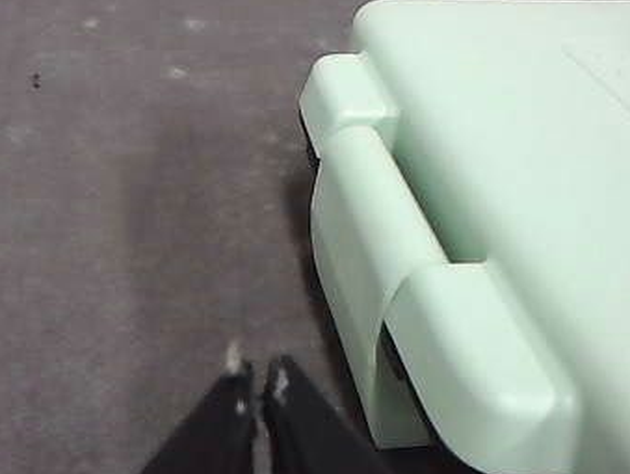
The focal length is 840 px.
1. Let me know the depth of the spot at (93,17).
50.6 cm
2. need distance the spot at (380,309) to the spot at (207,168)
17.5 cm
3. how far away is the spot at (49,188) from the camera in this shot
35.5 cm
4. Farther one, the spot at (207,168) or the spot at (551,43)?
The spot at (207,168)
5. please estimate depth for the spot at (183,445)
9.5 cm
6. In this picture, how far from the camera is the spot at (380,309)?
22.8 cm
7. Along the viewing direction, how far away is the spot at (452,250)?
23.8 cm
